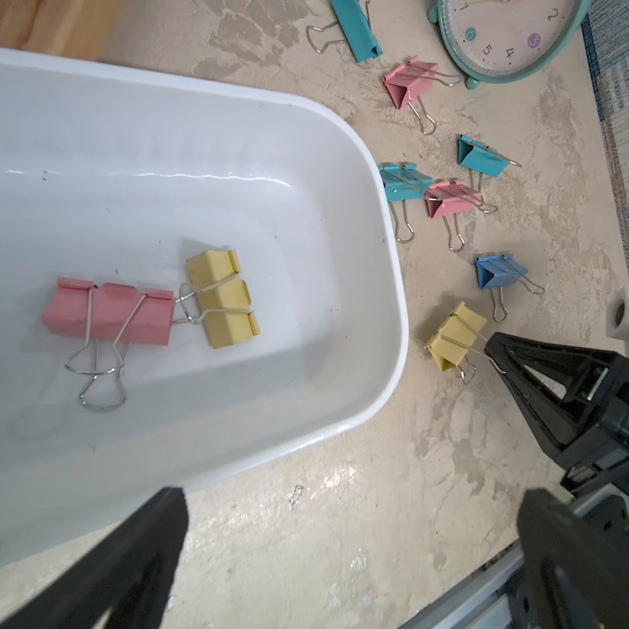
Your fingertips get to the boxed yellow clip seen at (221, 304) if you move the hand 7.4 centimeters left, 0.2 centimeters up and 11.0 centimeters forward.
The arm's lateral step to align the jaws with the white box seen at (88, 163) is 13.6 centimeters left.
From the end effector fingertips to the pink clip seen at (111, 319) it is 14.8 centimeters.
